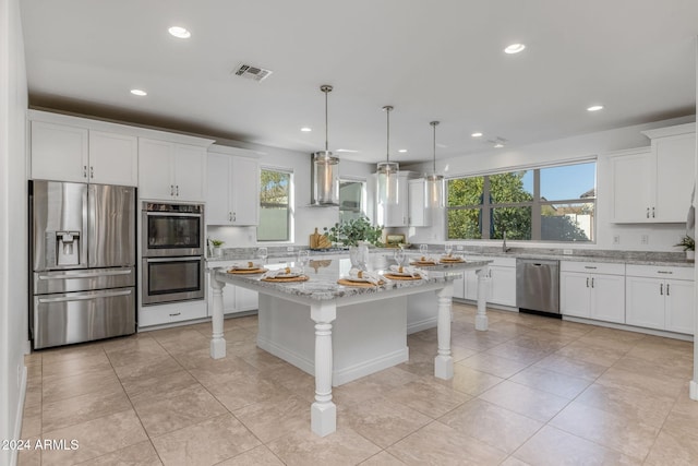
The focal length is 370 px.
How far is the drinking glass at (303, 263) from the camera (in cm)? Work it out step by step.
Edge pixels: (306, 249), (303, 274)
Actual size ≈ 20.0 cm
Size in the image = √((306 − 303)² + (274 − 249)²) = 25 px
Depth = focal length × actual size / size in the image = 370 × 20.0 / 25 = 296.0 cm
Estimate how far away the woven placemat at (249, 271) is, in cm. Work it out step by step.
Edge pixels: (227, 272), (266, 271)
Actual size ≈ 32.2 cm
Size in the image = √((266 − 227)² + (272 − 271)²) = 39 px
Depth = focal length × actual size / size in the image = 370 × 32.2 / 39 = 305.5 cm
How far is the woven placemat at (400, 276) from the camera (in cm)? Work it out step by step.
Edge pixels: (384, 276), (421, 278)
Actual size ≈ 28.1 cm
Size in the image = √((421 − 384)² + (278 − 276)²) = 37 px
Depth = focal length × actual size / size in the image = 370 × 28.1 / 37 = 281.0 cm
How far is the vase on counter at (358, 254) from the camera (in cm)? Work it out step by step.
Edge pixels: (359, 241), (359, 269)
Actual size ≈ 23.8 cm
Size in the image = 269 − 241 = 28 px
Depth = focal length × actual size / size in the image = 370 × 23.8 / 28 = 314.5 cm
